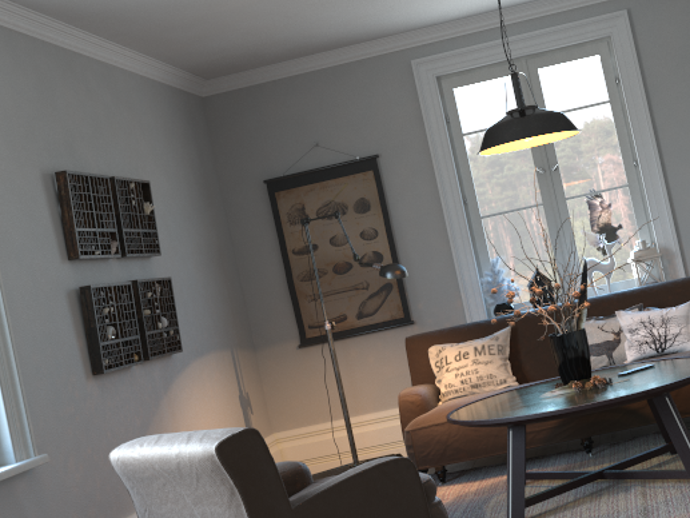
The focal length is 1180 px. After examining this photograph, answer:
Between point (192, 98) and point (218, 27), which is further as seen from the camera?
point (192, 98)

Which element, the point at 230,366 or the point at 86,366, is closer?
the point at 86,366

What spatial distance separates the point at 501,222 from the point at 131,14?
283 centimetres

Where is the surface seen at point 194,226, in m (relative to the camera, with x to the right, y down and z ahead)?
(-0.91, -0.20, 7.38)

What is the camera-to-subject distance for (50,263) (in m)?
5.46

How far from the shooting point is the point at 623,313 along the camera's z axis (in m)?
6.65

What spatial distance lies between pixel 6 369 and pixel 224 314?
109 inches

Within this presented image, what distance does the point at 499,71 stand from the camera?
766 centimetres

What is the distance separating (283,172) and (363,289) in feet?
3.10

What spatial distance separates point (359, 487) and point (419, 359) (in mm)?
3100

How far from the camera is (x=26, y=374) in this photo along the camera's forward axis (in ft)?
16.6

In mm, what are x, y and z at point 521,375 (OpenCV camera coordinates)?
(1042, 693, 6958)

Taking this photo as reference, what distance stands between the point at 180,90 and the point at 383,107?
1300 mm

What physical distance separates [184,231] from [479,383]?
198 centimetres

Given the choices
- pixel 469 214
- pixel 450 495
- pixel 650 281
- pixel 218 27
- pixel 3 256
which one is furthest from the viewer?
pixel 469 214

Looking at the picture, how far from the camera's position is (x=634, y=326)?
6.57 metres

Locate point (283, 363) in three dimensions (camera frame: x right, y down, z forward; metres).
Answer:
(-0.40, 0.69, 7.97)

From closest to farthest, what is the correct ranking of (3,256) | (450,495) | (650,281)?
(3,256)
(450,495)
(650,281)

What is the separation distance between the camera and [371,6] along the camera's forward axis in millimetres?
6790

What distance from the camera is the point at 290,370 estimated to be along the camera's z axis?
7966 mm

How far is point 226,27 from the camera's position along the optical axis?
6.65m

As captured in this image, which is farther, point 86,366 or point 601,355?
point 601,355

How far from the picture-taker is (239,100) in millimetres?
8010
